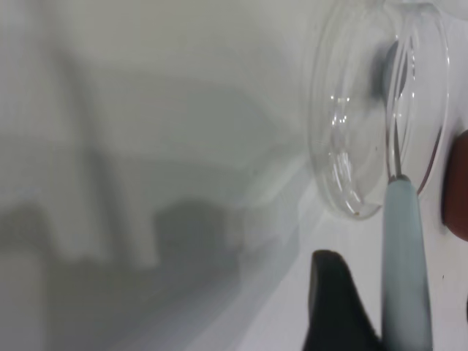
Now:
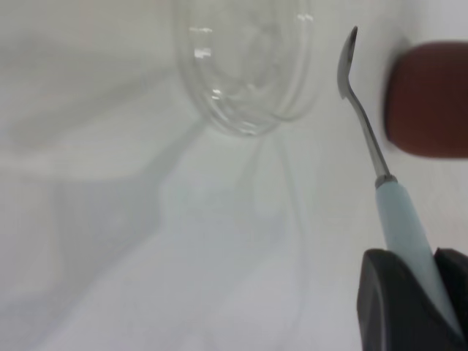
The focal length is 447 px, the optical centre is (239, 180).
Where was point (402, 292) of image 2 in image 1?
on the gripper
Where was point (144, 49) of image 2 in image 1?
[289, 92]
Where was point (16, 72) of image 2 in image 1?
[183, 100]
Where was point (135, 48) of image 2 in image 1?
[283, 90]
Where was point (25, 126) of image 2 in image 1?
[179, 165]
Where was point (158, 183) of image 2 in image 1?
[275, 247]
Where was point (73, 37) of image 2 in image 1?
[237, 68]
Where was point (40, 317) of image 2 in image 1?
out of view
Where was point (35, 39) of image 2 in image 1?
[206, 64]
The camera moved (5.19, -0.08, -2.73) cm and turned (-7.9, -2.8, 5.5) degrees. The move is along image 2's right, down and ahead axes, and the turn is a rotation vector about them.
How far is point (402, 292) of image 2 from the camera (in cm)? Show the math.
Match in image 1: it moves with the camera, so can't triangulate
Depth by eye: about 10.0 cm
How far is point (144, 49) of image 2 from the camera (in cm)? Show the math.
Match in image 1: (289, 92)
Lens distortion: small
With the camera's turn undone = (289, 92) rotated by (7.9, 2.8, -5.5) degrees = (302, 19)
Parallax in x = 302 - 144 = 158 px
Pixels from centre = 302 - 239 = 63 px
Depth = (focal length * move right - pixels from centre * move ahead) / parallax = (447 * 5.19 - 63 * (-2.73)) / 158 = (2319.93 - (-171.99)) / 158 = 2491.92 / 158 = 15.8 cm
